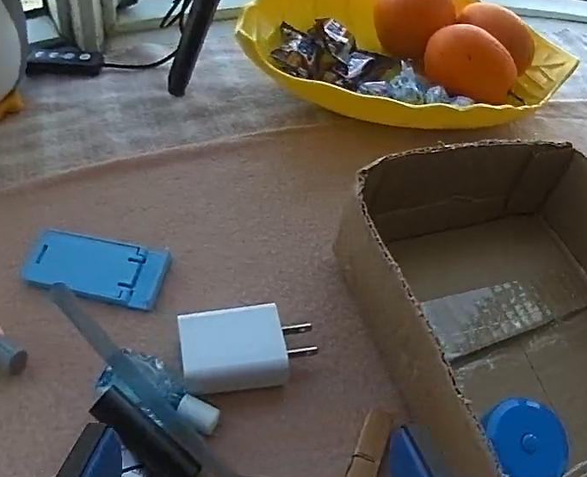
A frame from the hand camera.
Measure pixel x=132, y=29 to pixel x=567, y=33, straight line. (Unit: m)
Approximately 0.525m
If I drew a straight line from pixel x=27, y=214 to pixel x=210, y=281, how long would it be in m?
Approximately 0.121m
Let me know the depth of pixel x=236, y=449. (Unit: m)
Approximately 0.215m
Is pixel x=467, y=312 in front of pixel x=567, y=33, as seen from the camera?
Yes
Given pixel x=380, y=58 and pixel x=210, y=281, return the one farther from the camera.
Pixel x=380, y=58
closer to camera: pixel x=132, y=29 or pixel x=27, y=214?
Pixel x=27, y=214
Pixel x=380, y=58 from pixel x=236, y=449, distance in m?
Approximately 0.323m
